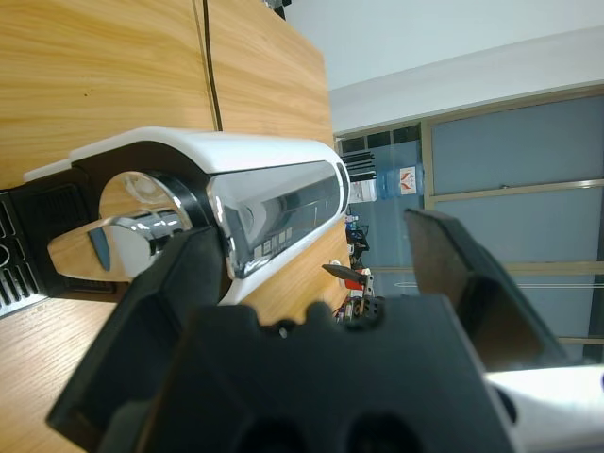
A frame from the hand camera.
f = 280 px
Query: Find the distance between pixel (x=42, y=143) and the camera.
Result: 0.23 meters
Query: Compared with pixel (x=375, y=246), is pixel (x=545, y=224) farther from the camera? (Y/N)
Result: N
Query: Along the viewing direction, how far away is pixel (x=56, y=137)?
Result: 0.24 meters
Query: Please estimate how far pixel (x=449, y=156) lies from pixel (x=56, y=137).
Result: 2.38 meters
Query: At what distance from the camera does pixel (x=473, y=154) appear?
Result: 2.08 meters
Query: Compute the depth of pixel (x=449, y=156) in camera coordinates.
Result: 2.15 meters
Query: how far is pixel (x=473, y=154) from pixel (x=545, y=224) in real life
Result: 0.73 meters
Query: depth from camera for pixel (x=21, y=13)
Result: 0.21 meters
